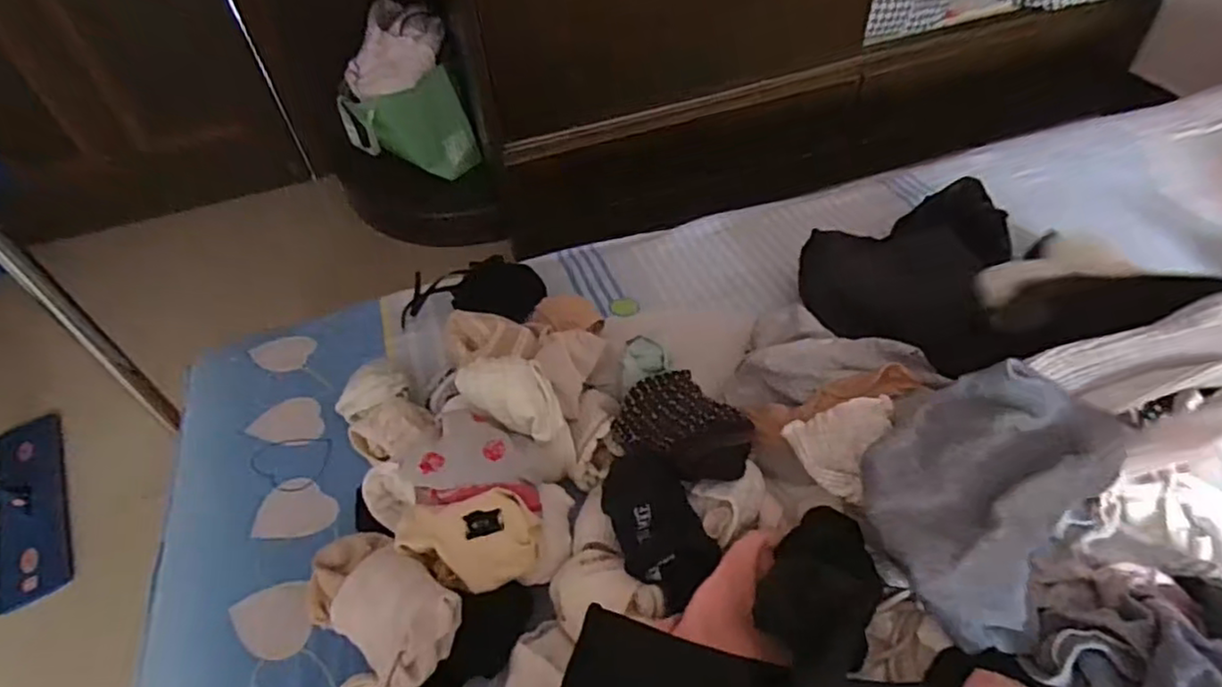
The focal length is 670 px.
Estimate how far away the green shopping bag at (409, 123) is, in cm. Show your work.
Endpoints: (350, 142), (468, 117)
Real span ≈ 28.3 cm
Span in the image = √((468 - 350)² + (142 - 117)²) = 121 px
Depth = focal length · real span / span in the image = 670 · 28.3 / 121 = 156.7 cm
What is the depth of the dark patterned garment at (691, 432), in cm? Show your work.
Endpoints: (623, 398), (748, 457)
Real span ≈ 10.7 cm
Span in the image = √((748 - 623)² + (457 - 398)²) = 138 px
Depth = focal length · real span / span in the image = 670 · 10.7 / 138 = 51.9 cm
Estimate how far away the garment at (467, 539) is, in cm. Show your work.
Endpoints: (394, 538), (540, 538)
Real span ≈ 9.8 cm
Span in the image = 540 - 394 = 146 px
Depth = focal length · real span / span in the image = 670 · 9.8 / 146 = 45.0 cm
